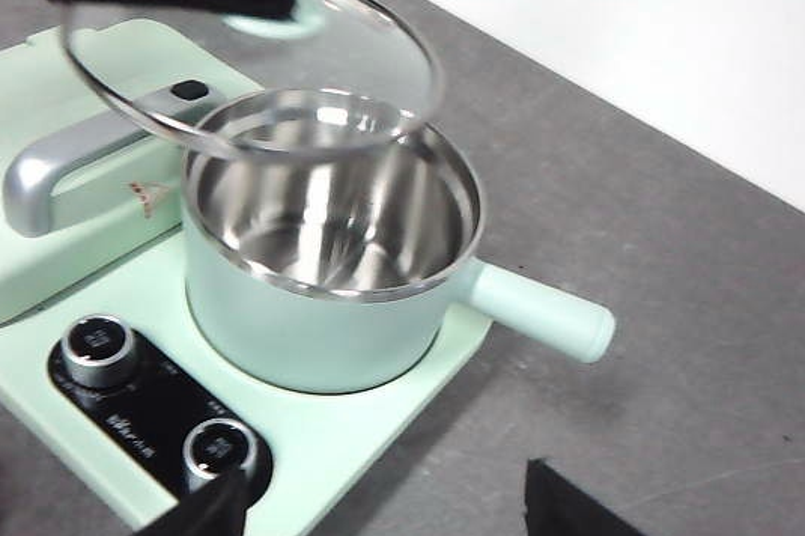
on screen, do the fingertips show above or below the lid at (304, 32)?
below
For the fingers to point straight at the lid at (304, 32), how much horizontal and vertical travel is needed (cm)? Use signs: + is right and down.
-3.3, -8.2
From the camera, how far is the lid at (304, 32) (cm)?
27.6
